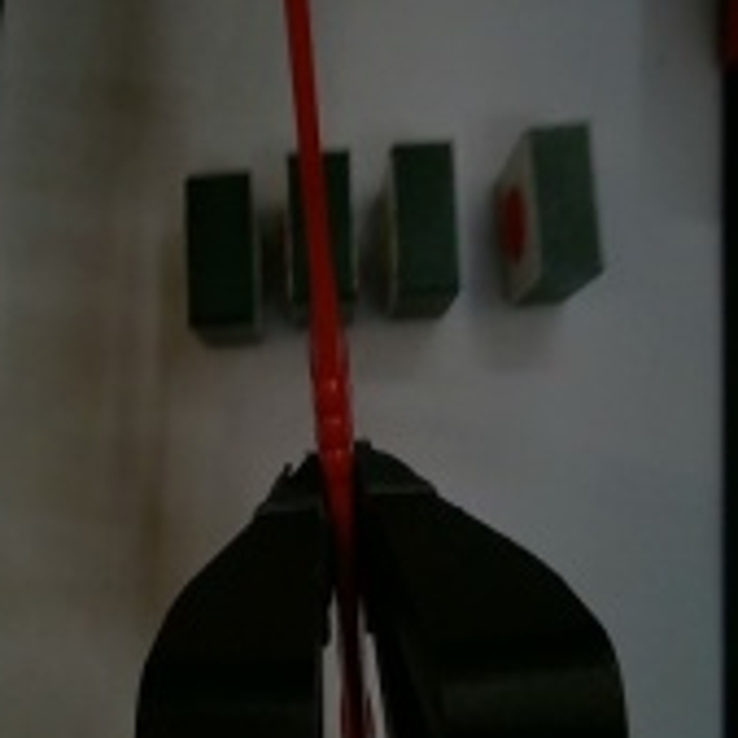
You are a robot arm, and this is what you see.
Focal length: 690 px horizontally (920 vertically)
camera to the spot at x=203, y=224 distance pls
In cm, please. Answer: roughly 22.3 cm
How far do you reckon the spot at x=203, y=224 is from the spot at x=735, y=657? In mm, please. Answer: roughly 223 mm
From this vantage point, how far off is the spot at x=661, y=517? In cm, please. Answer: roughly 25.9 cm
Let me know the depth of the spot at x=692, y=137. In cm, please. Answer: roughly 27.3 cm
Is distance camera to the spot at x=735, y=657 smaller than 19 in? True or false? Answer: true
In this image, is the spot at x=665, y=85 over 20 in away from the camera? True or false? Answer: false
